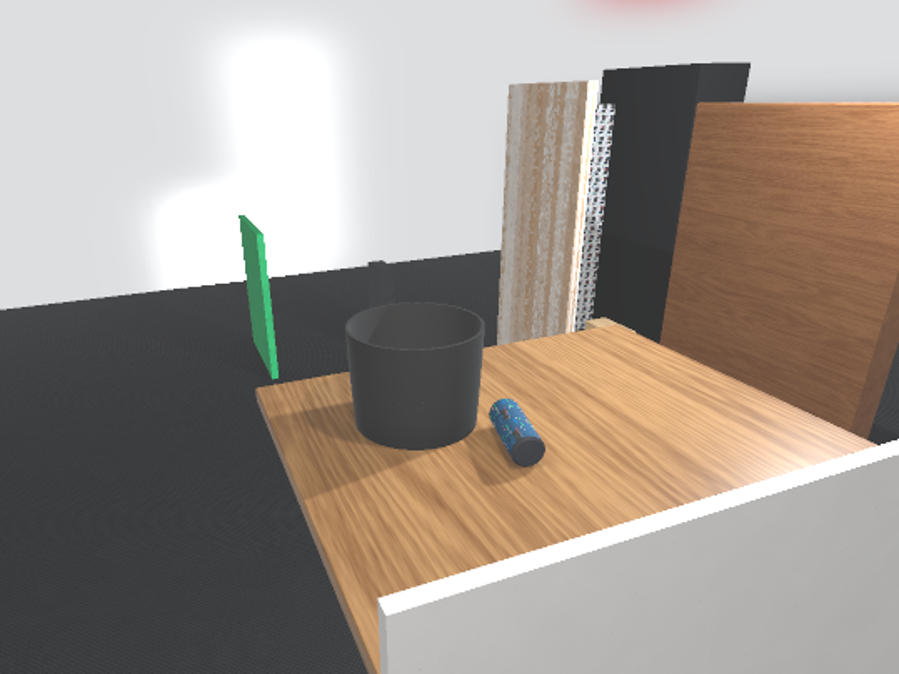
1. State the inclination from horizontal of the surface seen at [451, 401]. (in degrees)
87°.
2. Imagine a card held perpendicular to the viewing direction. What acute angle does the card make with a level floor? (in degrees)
69°.
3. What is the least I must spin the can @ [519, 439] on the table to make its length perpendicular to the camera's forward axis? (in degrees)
78°.
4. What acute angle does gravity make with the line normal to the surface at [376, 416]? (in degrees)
87°.
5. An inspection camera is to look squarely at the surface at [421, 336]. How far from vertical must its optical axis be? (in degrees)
88°.
